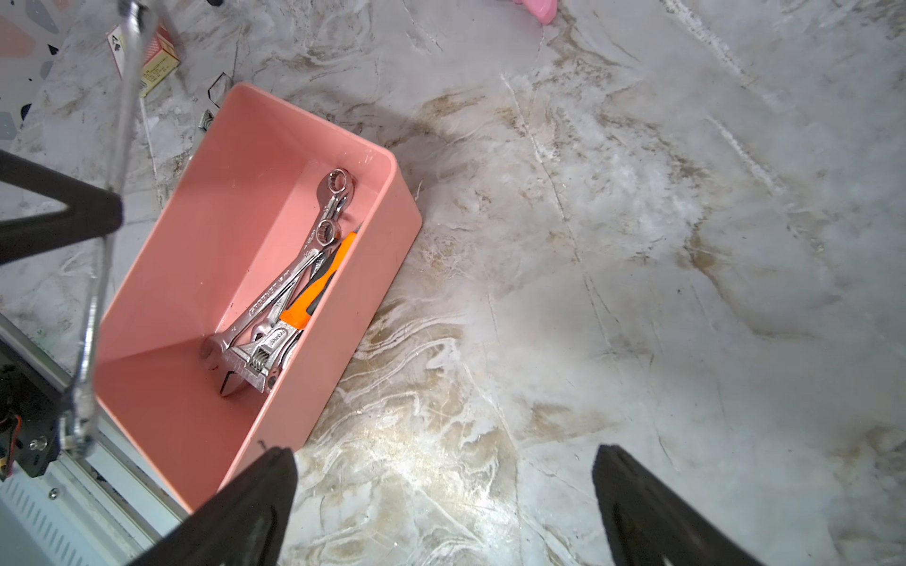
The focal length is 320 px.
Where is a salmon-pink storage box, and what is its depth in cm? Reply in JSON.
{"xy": [240, 213], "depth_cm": 27.5}
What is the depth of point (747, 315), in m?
0.204
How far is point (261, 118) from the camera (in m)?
0.253
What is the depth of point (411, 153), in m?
0.285
